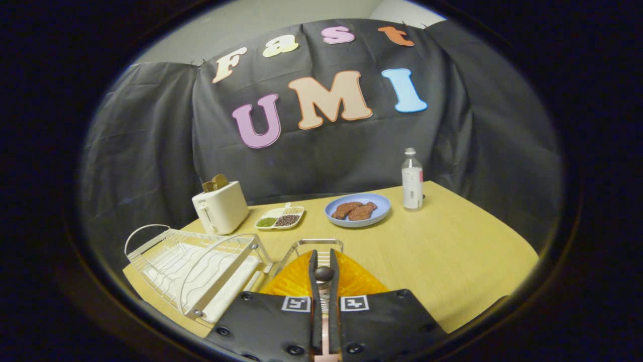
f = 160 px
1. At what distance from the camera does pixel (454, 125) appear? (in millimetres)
Roughly 602mm.
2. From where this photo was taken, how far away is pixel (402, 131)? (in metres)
It's 0.680m away.
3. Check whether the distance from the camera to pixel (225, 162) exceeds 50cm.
yes
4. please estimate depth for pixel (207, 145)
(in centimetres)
The camera is 83.4cm from pixel (207, 145).
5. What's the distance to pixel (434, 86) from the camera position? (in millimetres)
Around 550mm.
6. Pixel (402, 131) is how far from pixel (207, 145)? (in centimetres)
They're about 113.5cm apart.
